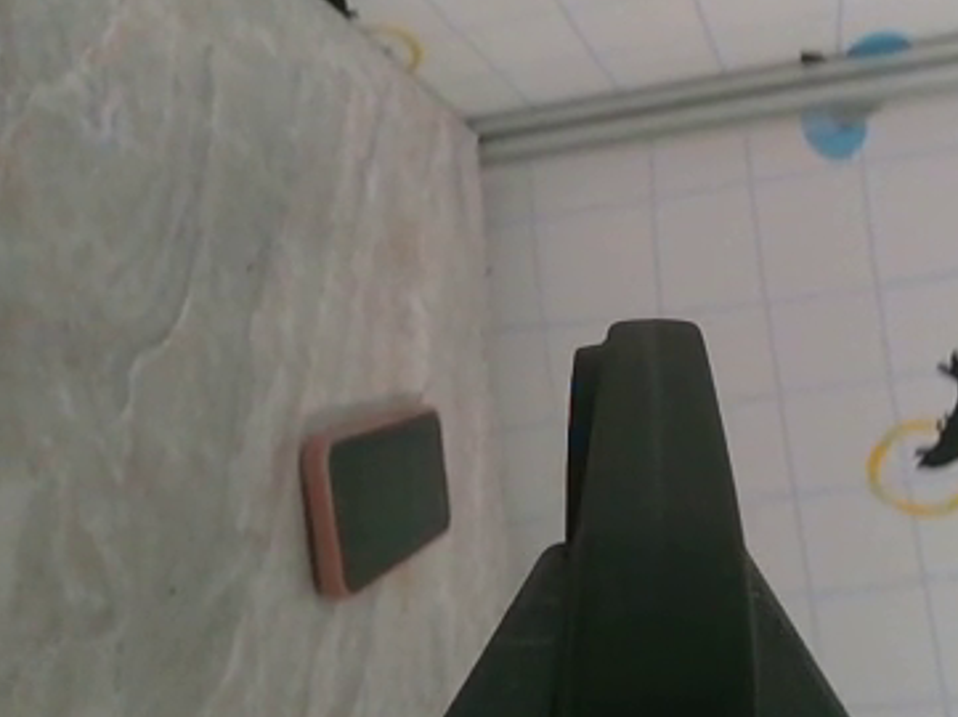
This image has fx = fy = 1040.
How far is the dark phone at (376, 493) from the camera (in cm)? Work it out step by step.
True span ≈ 6.9 cm
Endpoints: (368, 426), (385, 568)
Apparent span = sqrt((385 - 368)^2 + (568 - 426)^2) = 143 px
Depth = focal length * true span / apparent span = 1040 * 6.9 / 143 = 50.2 cm
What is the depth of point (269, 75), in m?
0.485
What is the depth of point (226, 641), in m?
0.392
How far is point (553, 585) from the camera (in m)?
0.081
